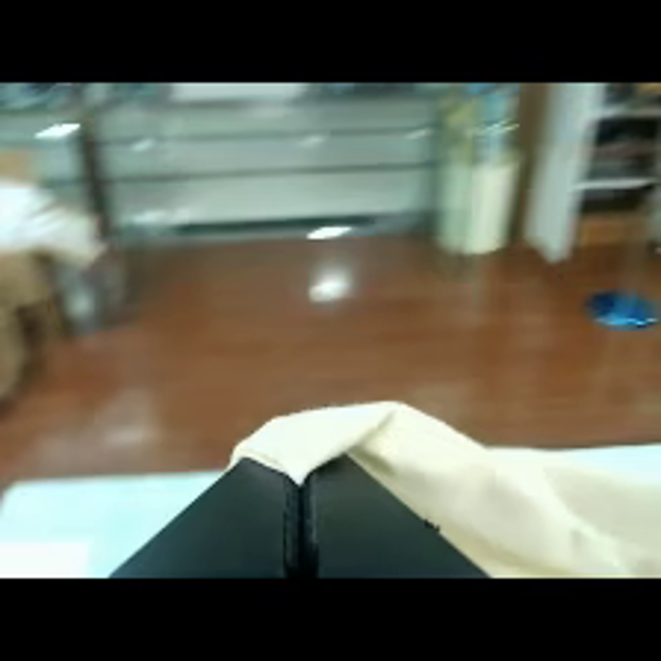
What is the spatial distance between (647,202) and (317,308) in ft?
4.036

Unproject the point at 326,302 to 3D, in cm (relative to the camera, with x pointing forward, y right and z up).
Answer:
(228.0, 5.9, 12.6)

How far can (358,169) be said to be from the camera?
264.0cm

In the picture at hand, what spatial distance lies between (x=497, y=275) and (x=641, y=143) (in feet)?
2.065

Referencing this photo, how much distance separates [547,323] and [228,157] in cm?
123.6

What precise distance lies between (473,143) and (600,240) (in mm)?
601

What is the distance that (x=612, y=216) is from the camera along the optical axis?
8.125 feet

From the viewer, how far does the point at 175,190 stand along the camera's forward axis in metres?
2.549

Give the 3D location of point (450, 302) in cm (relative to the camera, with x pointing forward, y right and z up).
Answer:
(226.1, 45.4, 12.5)

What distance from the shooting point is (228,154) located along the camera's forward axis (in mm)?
2527

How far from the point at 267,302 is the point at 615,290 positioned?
1.128 m

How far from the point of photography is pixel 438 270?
2444 mm

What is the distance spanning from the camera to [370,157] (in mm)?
2620

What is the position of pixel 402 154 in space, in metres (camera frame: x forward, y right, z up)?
(2.620, 0.352, 0.691)

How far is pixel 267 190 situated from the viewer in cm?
263.3

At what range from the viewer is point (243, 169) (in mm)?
2567

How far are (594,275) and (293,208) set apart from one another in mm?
1099

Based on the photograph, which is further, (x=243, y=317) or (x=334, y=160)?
(x=334, y=160)

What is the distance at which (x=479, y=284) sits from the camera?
7.693 ft
